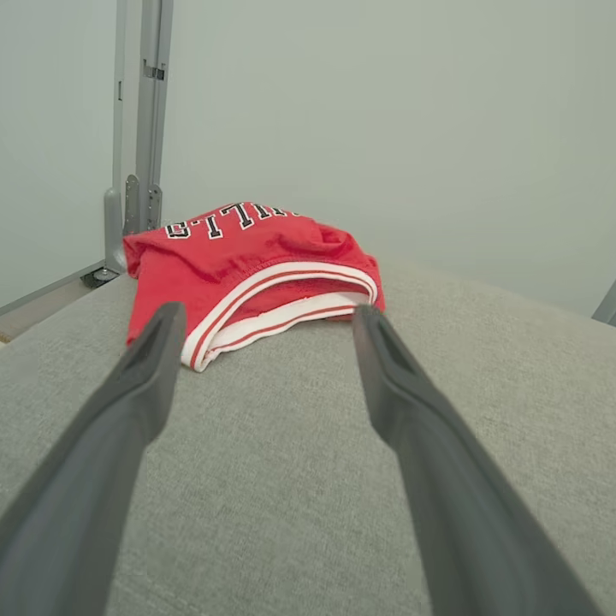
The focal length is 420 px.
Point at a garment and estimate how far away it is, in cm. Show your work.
Location: (266, 270)
Endpoints: (131, 314), (356, 243)
Span in the image = √((356 − 131)² + (314 − 243)²) = 236 px
Physical span ≈ 19.9 cm
Depth = focal length × physical span ÷ span in the image = 420 × 19.9 ÷ 236 = 35.4 cm
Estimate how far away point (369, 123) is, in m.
0.78
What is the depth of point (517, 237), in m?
0.76
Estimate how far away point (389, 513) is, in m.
0.23
